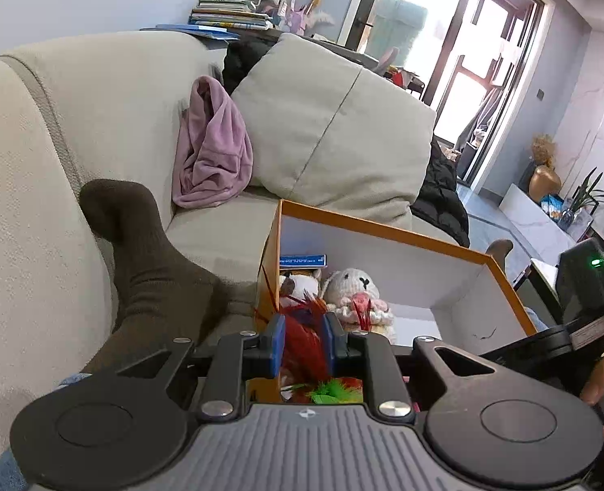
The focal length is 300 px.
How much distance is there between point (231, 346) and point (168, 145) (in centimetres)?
42.8

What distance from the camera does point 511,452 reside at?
0.124 ft

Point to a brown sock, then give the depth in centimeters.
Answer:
(151, 253), 28.2 centimeters

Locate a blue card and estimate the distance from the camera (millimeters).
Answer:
(303,260), 317 millimeters

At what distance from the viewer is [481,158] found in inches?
100.47

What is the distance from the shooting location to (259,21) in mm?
877

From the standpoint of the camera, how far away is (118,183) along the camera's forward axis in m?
0.267

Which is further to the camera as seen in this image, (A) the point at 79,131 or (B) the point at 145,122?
(B) the point at 145,122

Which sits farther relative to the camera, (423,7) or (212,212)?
(423,7)

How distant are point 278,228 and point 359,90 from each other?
471 millimetres

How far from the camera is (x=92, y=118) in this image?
0.818 ft

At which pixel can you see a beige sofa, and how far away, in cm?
(103,120), 26.8 cm

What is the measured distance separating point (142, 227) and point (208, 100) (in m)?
0.284

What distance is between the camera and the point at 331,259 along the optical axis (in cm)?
34.1

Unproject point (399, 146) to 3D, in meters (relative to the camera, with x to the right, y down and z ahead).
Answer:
(0.198, -0.202, 0.566)

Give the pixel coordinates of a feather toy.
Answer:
(305,342)

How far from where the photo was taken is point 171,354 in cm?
8.0

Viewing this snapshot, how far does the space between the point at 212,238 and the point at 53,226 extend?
0.783ft

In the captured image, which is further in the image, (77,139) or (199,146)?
(199,146)

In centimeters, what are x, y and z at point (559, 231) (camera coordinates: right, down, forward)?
(200.4, -11.9, 170.2)

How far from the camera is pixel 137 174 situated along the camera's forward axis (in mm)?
338
